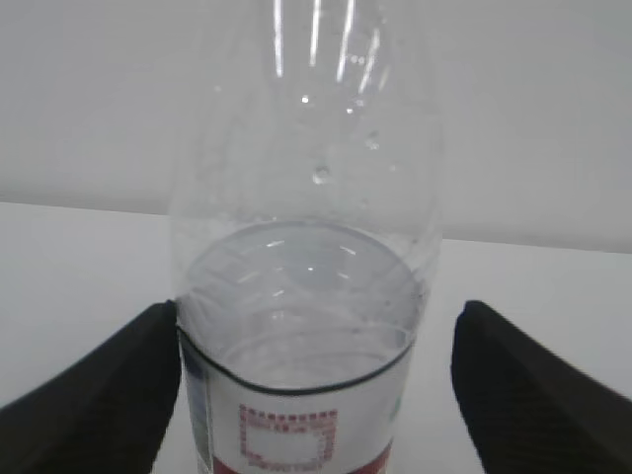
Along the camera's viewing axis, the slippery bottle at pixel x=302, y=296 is 30.9cm out.
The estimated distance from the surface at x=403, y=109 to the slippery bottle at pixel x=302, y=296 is 14.7cm.
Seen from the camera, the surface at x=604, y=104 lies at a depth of 32.9cm.
